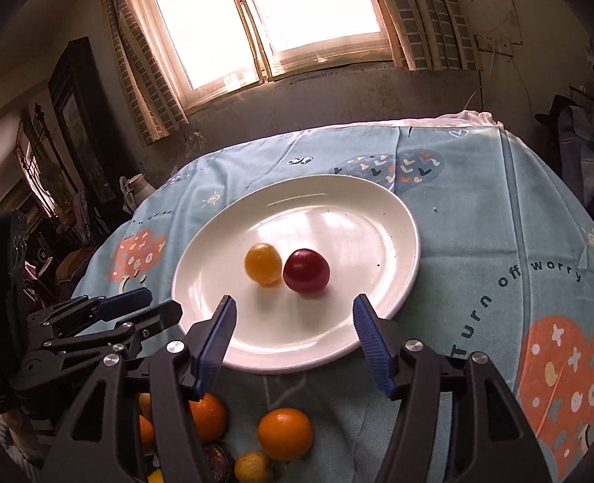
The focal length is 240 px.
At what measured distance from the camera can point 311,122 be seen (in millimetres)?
967

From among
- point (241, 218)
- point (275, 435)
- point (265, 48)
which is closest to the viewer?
point (275, 435)

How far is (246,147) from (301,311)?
537 millimetres

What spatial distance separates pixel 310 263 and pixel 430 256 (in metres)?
0.11

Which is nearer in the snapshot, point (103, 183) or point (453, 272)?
point (453, 272)

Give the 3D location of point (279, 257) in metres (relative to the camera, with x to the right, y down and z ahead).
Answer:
(-0.017, 0.015, 0.227)

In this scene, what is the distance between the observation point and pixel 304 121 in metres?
0.97

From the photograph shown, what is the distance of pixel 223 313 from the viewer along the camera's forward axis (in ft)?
0.33

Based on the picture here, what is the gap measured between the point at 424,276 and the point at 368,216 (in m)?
0.10

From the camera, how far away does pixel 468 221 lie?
0.20 metres

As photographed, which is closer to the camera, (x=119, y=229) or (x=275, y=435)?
(x=275, y=435)

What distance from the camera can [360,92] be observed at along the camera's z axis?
824 millimetres

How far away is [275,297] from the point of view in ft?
0.73

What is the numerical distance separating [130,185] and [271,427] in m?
1.12

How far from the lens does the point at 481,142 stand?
28.3 centimetres

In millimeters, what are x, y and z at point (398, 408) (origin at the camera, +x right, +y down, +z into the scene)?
(67, 110, 119)

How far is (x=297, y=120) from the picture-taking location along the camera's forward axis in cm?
97.5

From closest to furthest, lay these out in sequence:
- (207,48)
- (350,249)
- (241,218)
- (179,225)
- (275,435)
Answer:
(275,435), (350,249), (241,218), (179,225), (207,48)

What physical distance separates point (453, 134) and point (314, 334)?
41.5 cm

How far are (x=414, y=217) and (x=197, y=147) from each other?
44.07 inches

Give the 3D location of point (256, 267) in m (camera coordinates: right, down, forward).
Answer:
(-0.037, 0.024, 0.219)

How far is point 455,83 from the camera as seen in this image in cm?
64.9
